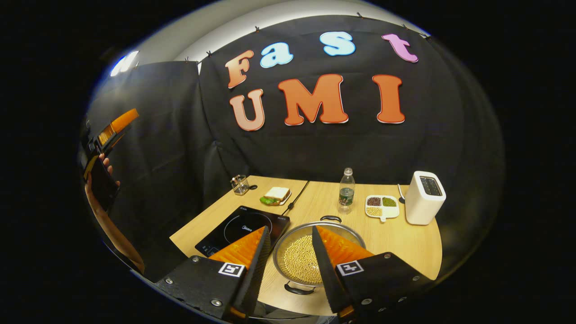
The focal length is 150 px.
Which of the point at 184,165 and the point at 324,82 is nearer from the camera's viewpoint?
the point at 324,82

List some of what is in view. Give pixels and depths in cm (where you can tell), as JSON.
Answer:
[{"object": "white toaster", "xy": [424, 197]}, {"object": "water bottle", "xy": [345, 191]}, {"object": "induction cooktop", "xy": [234, 229], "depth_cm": 49.0}, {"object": "wooden table", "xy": [405, 243]}, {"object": "sandwich", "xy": [276, 195], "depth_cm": 70.7}, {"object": "small glass holder", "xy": [240, 183]}]

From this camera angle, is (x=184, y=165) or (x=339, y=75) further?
(x=184, y=165)

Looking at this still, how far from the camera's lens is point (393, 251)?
11.76 inches

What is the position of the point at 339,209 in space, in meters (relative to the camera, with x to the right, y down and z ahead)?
(0.218, 0.214, 0.569)

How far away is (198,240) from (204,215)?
0.20 metres

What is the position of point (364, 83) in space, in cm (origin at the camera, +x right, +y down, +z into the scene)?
(34.9, -43.1, 49.4)

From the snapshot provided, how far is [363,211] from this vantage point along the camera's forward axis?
534 mm

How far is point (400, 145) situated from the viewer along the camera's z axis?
59.2 centimetres

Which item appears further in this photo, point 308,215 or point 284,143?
point 284,143

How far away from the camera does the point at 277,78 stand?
0.63 meters

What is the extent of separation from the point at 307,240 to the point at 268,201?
32.1 cm

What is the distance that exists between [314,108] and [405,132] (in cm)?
49.8

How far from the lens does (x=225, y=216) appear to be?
64.1 cm

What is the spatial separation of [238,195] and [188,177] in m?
0.49

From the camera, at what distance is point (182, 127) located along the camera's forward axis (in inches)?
31.63

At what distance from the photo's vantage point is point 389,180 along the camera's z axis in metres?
0.71

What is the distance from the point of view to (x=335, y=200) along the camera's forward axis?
665 millimetres
